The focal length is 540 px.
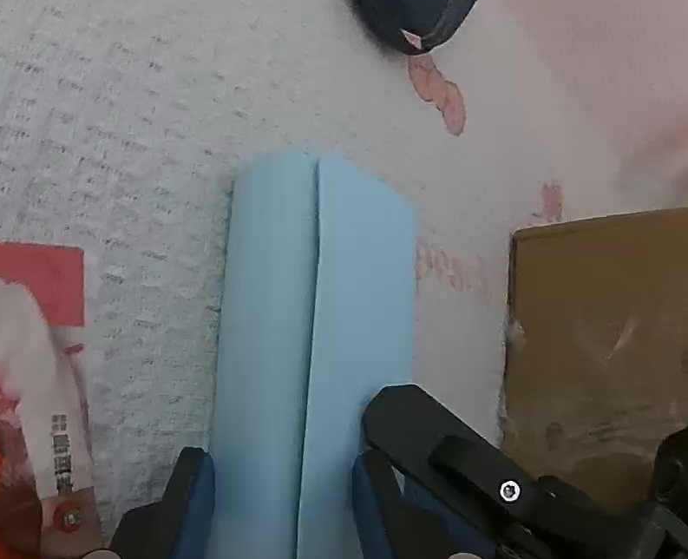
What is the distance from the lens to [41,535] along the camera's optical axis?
8.0 cm

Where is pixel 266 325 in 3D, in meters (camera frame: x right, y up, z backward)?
(-0.017, -0.010, -0.116)

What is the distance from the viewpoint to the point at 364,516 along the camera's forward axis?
0.342 feet

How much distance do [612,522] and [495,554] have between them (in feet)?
0.093

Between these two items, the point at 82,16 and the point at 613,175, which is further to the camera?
the point at 613,175

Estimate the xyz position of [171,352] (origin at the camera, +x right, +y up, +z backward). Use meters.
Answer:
(-0.039, -0.016, -0.115)

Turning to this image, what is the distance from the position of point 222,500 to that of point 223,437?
0.57 inches

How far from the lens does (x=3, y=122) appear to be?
3.39 inches

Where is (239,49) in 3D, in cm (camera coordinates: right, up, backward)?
(-2.9, 6.7, -14.1)

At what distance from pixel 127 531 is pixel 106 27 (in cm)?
11.0

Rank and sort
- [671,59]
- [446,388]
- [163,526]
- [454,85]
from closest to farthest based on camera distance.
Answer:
[163,526] < [446,388] < [454,85] < [671,59]

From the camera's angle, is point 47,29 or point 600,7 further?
point 600,7

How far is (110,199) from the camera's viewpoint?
0.106m

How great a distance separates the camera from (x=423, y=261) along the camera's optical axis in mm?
213

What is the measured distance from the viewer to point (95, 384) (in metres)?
0.098

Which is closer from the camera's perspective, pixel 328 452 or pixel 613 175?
pixel 328 452

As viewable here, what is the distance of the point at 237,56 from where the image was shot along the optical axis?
14.0cm

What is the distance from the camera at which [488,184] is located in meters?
0.280

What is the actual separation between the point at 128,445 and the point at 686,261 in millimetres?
254

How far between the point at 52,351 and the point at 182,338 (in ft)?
0.110

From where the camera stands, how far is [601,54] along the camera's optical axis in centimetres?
41.3

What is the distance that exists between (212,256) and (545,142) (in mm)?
330

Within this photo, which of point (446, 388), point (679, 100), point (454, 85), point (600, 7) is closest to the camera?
point (446, 388)
